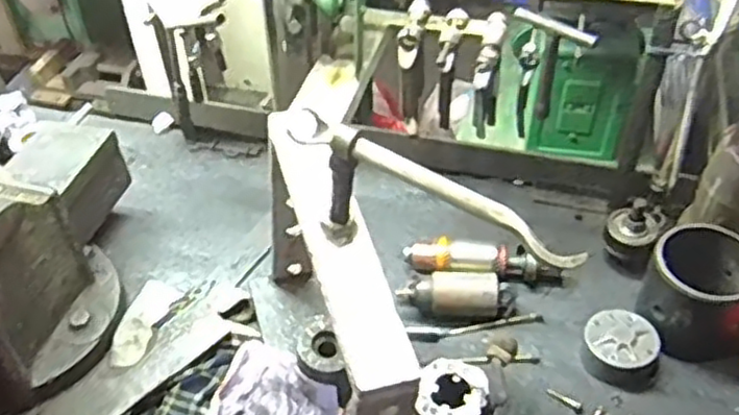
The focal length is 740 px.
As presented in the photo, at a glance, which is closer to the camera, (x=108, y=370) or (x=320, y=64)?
(x=108, y=370)

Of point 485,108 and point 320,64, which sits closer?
point 485,108

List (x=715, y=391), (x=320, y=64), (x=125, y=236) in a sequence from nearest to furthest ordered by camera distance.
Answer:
(x=715, y=391) < (x=125, y=236) < (x=320, y=64)

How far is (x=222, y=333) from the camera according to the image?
85.6cm

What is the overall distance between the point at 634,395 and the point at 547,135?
1.516 ft

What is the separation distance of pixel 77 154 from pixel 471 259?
50.7 cm

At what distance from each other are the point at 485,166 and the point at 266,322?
41.0cm

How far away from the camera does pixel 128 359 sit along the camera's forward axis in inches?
33.66

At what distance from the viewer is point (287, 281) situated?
2.993 ft

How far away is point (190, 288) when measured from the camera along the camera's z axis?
3.138 feet

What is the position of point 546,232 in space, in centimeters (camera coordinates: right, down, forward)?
(23.9, 3.4, 102.0)

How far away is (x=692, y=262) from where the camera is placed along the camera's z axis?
34.38 inches

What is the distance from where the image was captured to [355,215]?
626 mm

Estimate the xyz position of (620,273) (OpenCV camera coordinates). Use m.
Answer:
(0.311, 0.083, 0.939)

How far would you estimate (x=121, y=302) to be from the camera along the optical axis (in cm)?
92.1

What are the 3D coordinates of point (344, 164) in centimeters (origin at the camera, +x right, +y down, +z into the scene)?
(-1.9, -3.2, 56.0)

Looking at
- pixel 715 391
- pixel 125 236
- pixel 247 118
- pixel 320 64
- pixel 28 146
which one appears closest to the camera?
pixel 715 391

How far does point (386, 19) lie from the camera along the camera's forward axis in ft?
4.873

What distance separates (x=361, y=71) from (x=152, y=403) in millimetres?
768

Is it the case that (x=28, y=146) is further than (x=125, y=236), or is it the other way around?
(x=125, y=236)

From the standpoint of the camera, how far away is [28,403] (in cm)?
81.4

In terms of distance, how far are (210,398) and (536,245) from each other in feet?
1.478

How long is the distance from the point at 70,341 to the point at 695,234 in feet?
2.403
